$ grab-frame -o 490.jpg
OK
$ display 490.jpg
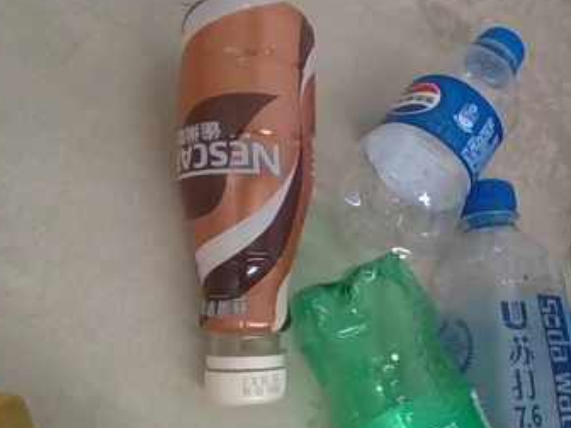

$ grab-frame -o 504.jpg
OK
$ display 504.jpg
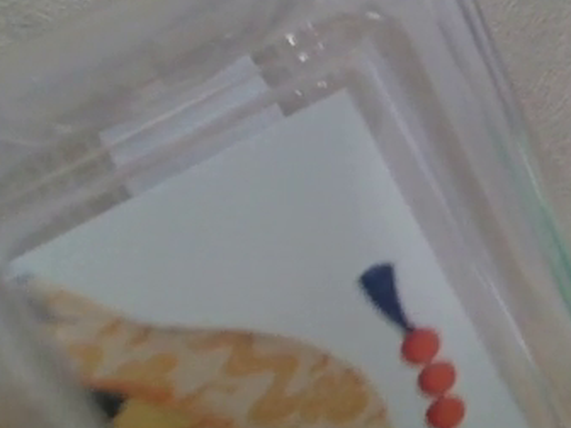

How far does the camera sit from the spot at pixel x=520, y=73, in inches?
4.6 inches.
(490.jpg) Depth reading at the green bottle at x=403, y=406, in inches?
10.2 inches.
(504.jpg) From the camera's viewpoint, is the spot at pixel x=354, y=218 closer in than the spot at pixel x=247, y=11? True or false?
True.
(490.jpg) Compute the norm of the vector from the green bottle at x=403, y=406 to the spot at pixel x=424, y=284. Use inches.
3.8 inches.
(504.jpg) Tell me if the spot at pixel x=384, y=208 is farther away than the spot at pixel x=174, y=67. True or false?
False.
